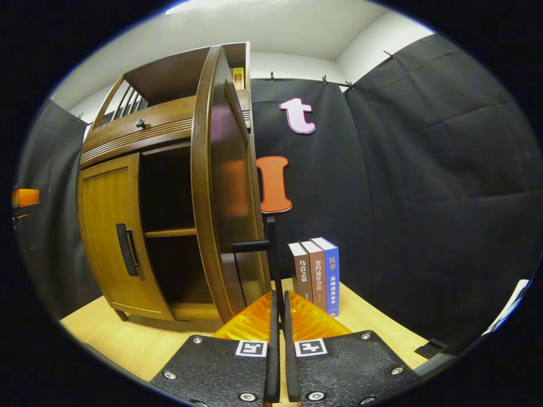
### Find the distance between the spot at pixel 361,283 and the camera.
Estimated at 88.3 cm.

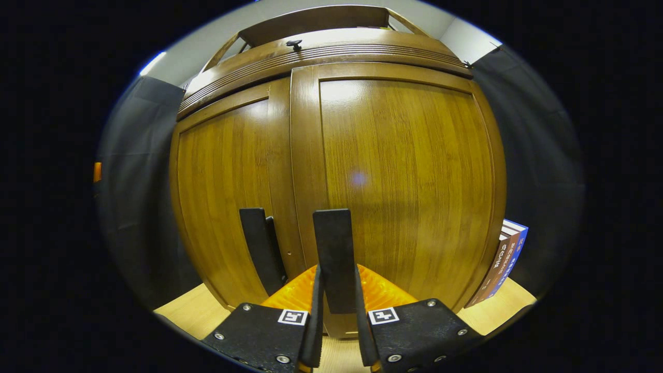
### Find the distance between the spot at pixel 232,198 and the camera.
Estimated at 20.0 cm.

